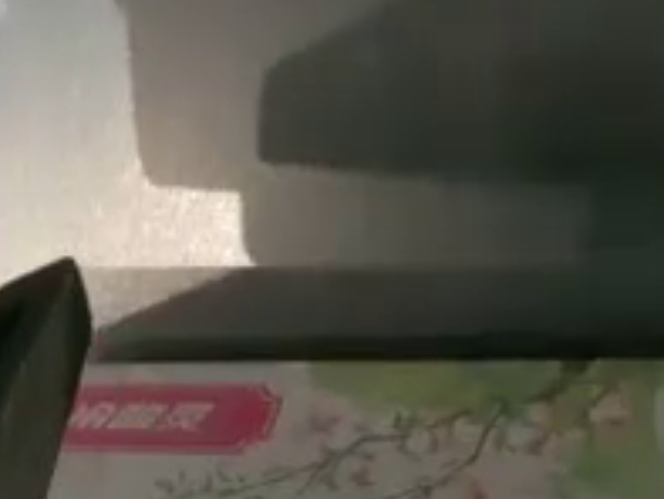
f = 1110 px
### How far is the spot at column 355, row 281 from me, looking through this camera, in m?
0.159m

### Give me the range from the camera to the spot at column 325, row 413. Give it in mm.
147mm

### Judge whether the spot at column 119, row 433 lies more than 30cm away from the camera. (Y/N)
N

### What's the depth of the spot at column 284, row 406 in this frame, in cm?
15.0cm

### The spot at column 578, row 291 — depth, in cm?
15.2cm

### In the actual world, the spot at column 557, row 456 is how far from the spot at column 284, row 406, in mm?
39mm

